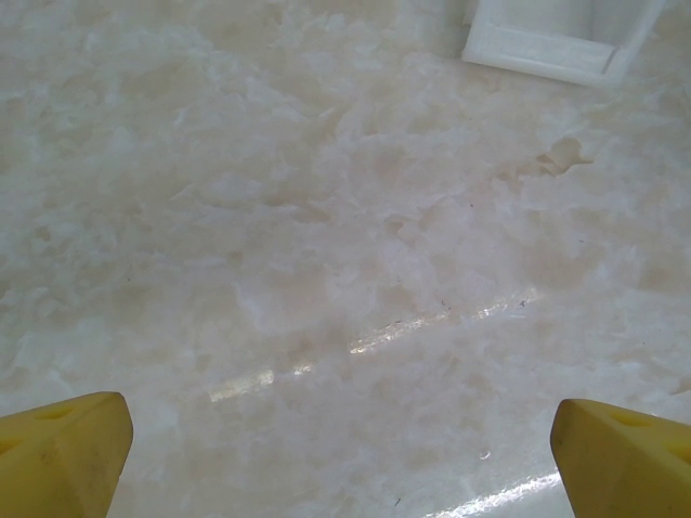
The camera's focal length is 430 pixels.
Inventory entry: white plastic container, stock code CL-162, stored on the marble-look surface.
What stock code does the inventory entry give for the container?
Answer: The stock code given is CL-162.
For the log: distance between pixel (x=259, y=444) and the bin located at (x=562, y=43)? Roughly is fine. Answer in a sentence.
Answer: The distance is about 0.36m.
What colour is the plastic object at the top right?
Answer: White
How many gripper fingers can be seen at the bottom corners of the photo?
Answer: Two gripper fingers can be seen.
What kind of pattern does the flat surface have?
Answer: A cloudy, marble-like pattern
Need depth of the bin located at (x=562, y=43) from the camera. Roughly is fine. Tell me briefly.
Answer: About 0.31m.
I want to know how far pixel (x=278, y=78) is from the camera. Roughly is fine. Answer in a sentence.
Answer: Its depth is about 0.35m.
